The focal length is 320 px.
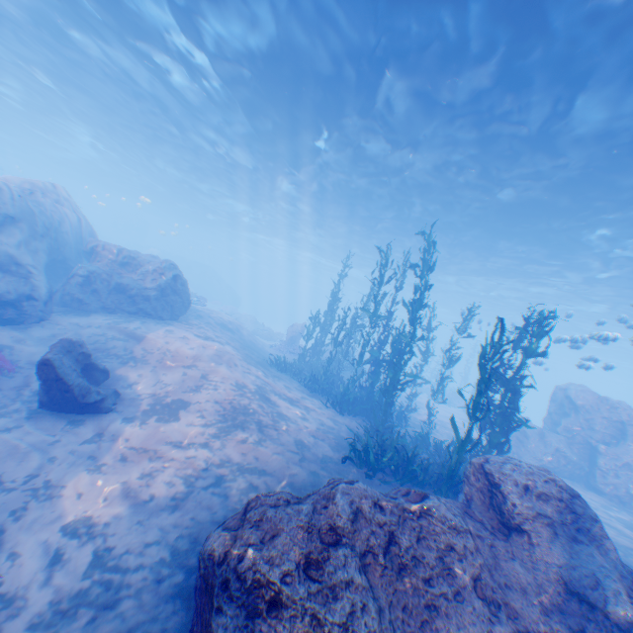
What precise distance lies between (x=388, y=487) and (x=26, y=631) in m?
6.44

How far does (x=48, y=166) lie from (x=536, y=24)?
211 feet

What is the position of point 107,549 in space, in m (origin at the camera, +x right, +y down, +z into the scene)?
(-3.35, 3.73, 5.07)

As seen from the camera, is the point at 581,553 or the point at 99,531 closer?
the point at 581,553

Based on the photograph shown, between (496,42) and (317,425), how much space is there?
12.8 metres

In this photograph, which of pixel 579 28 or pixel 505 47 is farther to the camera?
pixel 505 47

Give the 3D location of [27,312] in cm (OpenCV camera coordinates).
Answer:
(-1004, -15, 1098)

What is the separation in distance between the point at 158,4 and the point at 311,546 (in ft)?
59.5

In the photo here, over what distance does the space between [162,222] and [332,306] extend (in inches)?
2283

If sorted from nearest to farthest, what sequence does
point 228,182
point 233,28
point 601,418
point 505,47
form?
point 505,47 < point 233,28 < point 601,418 < point 228,182

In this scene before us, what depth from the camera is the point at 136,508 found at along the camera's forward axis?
572 cm

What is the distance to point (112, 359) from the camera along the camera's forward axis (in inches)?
406

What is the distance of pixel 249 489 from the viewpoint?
6457 millimetres

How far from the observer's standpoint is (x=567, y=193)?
48.8 feet

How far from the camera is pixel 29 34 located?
1703 cm

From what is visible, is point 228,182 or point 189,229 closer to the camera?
point 228,182

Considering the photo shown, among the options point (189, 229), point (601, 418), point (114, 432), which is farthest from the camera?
point (189, 229)

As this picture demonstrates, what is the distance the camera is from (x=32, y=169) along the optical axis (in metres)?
56.6

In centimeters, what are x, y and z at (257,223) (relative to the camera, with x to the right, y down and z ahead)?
(-734, -1166, 3947)

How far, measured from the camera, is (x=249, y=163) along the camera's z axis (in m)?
23.5

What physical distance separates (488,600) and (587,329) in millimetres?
42808

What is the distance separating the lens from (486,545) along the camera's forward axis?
4.91 m

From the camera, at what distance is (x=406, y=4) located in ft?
30.5
